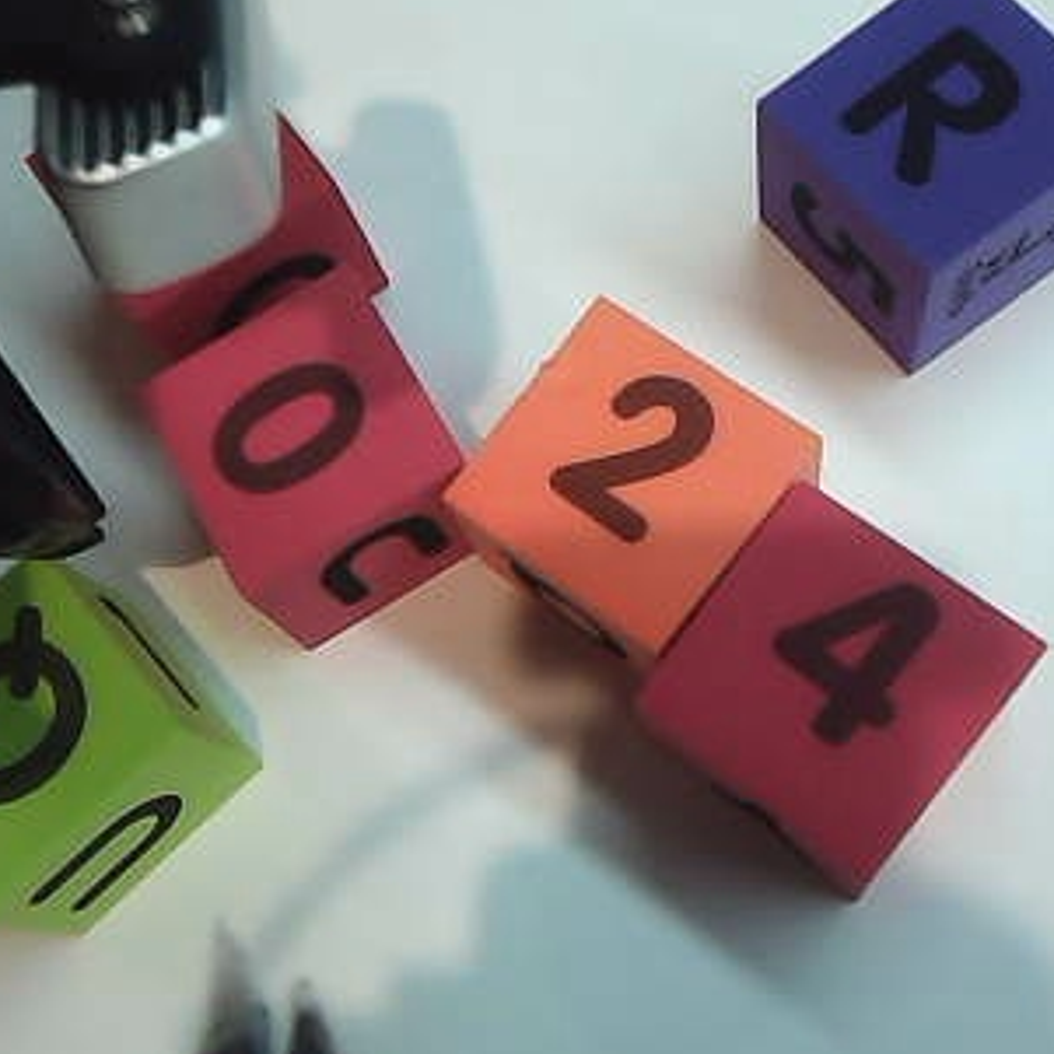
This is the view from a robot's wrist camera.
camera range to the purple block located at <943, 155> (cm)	30.2
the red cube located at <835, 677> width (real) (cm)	4.9
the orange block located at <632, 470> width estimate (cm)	4.9
